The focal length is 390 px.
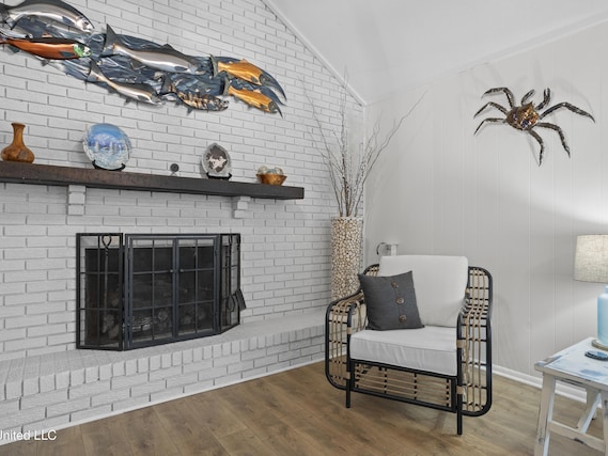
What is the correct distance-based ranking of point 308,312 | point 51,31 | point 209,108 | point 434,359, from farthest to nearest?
point 308,312 > point 209,108 > point 51,31 > point 434,359

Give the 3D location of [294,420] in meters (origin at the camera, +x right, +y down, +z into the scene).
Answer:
(-0.06, 1.14, 2.34)

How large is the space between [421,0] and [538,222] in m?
1.87

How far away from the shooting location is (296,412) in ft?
8.00

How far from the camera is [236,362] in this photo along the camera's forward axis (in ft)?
9.61

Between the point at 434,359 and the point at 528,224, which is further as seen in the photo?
the point at 528,224

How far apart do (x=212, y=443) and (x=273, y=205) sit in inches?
80.9

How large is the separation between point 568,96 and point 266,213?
245cm

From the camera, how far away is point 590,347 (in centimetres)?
218

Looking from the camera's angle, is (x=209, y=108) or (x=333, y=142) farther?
(x=333, y=142)

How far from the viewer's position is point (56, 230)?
262cm

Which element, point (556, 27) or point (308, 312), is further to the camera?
point (308, 312)

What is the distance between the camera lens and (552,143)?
109 inches

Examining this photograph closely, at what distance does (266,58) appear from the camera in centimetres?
364

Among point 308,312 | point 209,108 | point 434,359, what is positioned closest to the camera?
point 434,359

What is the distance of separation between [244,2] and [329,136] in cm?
143

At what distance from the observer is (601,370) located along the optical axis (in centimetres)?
186

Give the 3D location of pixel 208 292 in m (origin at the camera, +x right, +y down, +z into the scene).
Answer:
(-0.74, 0.50, 3.08)

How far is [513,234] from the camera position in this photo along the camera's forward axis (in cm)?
296

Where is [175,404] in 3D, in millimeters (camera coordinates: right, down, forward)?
(-838, 1151, 2577)

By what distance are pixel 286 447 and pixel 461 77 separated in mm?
3076

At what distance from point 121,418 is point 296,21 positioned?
352cm

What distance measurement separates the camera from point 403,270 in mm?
2939
